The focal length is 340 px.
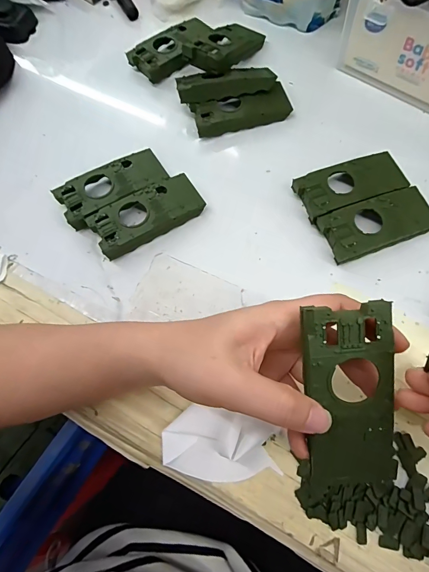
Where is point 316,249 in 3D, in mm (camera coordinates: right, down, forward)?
(96, -34, 312)

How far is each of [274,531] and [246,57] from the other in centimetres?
47.5

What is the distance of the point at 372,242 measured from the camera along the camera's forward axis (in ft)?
0.957

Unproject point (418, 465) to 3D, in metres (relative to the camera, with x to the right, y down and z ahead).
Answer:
(0.155, 0.136, 0.241)

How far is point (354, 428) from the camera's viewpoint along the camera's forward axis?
6.98 inches

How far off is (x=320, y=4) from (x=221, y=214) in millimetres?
292

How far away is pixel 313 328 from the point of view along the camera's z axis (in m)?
0.171

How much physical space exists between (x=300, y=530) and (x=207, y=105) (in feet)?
1.300

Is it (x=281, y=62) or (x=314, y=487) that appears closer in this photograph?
(x=314, y=487)

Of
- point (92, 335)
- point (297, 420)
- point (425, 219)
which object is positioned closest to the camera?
point (297, 420)

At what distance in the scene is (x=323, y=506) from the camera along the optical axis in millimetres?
233

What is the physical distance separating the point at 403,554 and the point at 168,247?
0.304 metres

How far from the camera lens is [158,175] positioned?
344 mm

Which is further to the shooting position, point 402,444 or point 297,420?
point 402,444

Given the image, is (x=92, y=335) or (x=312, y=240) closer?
(x=92, y=335)

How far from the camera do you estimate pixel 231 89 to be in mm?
359

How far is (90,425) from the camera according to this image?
284 mm

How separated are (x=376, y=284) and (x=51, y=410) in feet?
0.929

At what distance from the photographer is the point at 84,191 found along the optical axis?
13.41 inches

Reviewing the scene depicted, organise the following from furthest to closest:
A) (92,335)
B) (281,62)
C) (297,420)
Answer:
(281,62)
(92,335)
(297,420)

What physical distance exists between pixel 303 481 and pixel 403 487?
0.240ft

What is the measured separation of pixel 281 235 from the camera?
0.321m

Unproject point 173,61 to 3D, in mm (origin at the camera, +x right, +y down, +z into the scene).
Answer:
(-46, -257, 402)
